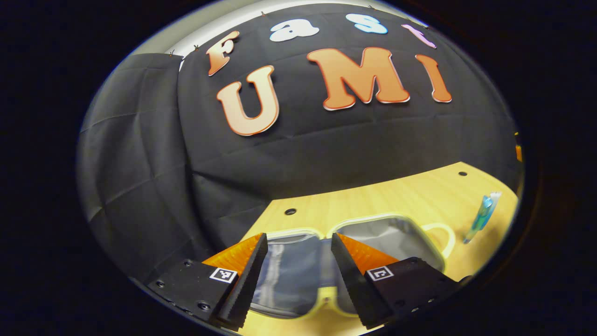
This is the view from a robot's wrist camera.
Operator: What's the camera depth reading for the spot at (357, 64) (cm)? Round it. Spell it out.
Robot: forty-three centimetres
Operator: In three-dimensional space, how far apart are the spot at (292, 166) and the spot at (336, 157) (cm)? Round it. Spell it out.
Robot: twenty centimetres
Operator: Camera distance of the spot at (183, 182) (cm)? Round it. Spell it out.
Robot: sixty-six centimetres
